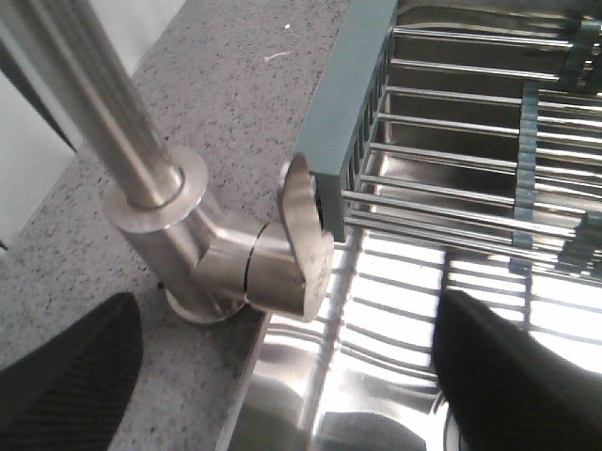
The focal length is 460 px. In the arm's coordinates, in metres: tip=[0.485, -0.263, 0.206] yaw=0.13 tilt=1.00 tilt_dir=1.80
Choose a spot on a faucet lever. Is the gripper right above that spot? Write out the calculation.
Faucet lever: at (301, 241)
Where the gripper would land: (326, 420)
Offset right in the image ≈ 0.000 m
Offset up in the image ≈ 0.046 m
Image right, in the arm's axes = (cos(yaw), sin(yaw)) = (cos(0.13), sin(0.13)) = (0.992, 0.130)
Image up, in the arm's axes = (-sin(yaw), cos(yaw)) = (-0.130, 0.992)
Move = offset right * image right + offset up * image up = 0.000 * (0.992, 0.130) + 0.046 * (-0.130, 0.992) = (-0.006, 0.046) m
New position = tip + move = (0.485, -0.263) + (-0.006, 0.046) = (0.479, -0.217) m
Distance to move = sqrt((-0.006)^2 + 0.046^2) = 0.046 m
Lined up (within 0.02 m)? 0.046 >= 0.02, so no
